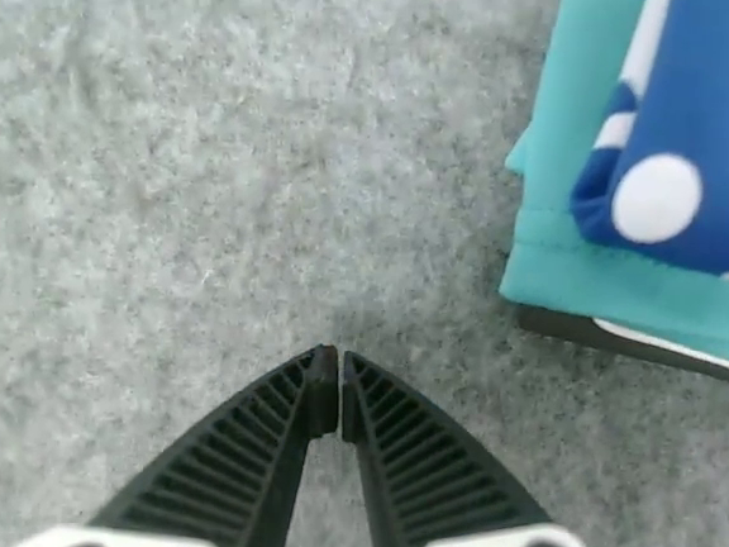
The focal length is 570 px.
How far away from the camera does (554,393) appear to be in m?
0.138

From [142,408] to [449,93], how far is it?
0.353 feet

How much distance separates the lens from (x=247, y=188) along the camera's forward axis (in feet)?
0.465

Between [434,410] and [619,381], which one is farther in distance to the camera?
[619,381]

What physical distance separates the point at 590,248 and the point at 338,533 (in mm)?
89

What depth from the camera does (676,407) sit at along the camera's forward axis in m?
0.138

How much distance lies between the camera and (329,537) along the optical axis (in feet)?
0.441

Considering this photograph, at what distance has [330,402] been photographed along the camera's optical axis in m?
0.119

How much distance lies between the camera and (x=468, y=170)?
0.469ft

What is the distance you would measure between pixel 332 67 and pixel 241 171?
3.5 centimetres

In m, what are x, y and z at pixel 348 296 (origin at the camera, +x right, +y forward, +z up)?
(-0.004, 0.140, -0.006)

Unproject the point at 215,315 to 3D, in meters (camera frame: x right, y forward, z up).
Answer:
(-0.036, 0.139, -0.010)

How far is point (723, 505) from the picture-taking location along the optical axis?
0.136 m

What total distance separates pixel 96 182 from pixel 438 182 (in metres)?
0.084

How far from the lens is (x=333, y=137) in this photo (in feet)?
0.470

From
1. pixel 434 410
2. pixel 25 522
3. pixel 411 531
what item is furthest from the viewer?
pixel 25 522

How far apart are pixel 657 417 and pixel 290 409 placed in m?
0.091

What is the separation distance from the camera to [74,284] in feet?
0.456

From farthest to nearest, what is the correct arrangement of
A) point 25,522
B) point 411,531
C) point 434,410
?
point 25,522 > point 434,410 > point 411,531

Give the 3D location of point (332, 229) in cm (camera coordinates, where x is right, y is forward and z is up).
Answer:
(-0.8, 14.1, 1.1)

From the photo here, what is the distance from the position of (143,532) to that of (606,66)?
3.83 inches

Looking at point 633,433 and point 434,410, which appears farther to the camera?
point 633,433
